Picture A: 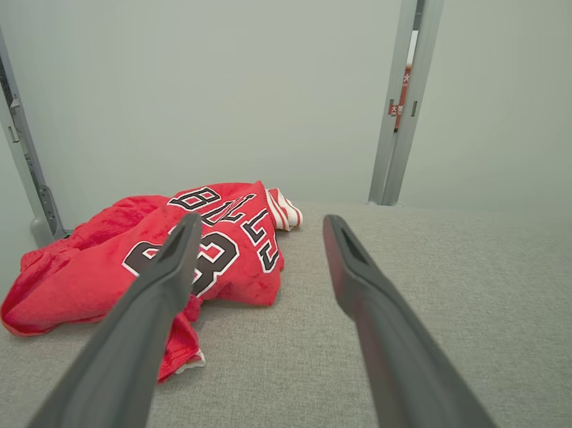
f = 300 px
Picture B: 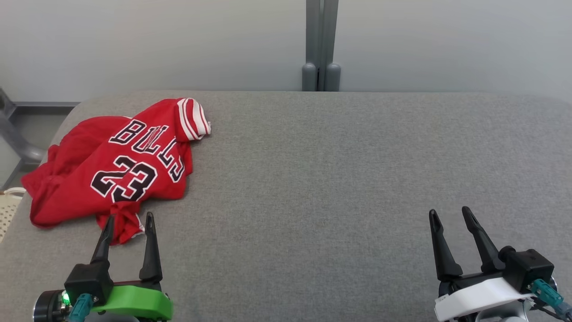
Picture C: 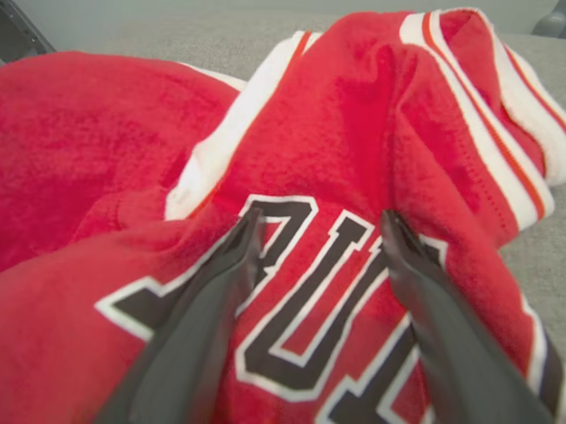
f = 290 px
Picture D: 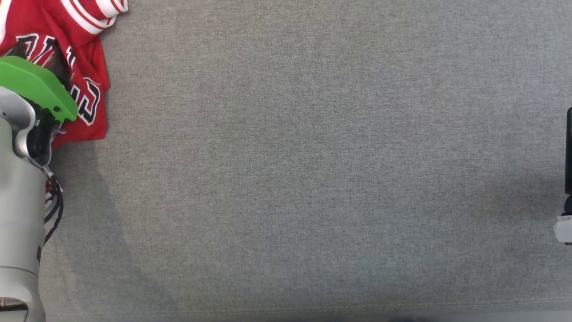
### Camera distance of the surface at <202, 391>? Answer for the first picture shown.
22.2 cm.

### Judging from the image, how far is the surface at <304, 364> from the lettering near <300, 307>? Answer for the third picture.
1.6 cm.

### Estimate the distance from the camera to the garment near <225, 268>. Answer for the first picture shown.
26.8 cm.

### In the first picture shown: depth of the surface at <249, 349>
25.3 cm.

